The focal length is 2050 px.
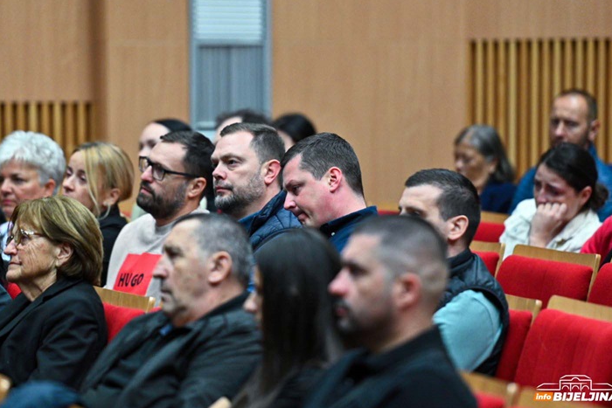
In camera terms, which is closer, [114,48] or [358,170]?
[358,170]

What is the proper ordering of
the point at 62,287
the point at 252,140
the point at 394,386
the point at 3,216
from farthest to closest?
the point at 3,216 → the point at 252,140 → the point at 62,287 → the point at 394,386

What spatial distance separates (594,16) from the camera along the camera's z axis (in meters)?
17.2

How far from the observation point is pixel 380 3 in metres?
16.3

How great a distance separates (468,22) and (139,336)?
11.1 m

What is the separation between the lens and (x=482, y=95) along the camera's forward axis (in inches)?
669

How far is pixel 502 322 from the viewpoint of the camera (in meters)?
6.56

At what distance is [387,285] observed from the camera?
431 cm

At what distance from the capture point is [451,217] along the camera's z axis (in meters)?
7.02

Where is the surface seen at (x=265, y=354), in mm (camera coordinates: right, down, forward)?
(-97, 358, 4880)

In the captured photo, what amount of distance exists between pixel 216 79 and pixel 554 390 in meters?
9.96

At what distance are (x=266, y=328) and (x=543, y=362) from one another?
5.52 feet

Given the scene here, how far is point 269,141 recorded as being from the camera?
8.30 m

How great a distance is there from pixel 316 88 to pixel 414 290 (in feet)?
39.1

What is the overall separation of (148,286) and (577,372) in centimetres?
255

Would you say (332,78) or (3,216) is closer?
(3,216)

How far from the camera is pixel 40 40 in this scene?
15364 millimetres

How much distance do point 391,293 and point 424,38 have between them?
485 inches

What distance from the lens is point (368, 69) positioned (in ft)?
53.6

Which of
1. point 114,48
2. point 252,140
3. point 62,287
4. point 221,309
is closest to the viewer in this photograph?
point 221,309

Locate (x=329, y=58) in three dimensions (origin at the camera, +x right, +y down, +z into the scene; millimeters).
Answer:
(183, -1153, 16184)

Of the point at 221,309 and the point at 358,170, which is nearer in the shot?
the point at 221,309

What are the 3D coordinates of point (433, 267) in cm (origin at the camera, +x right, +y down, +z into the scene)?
(27, 14, 437)
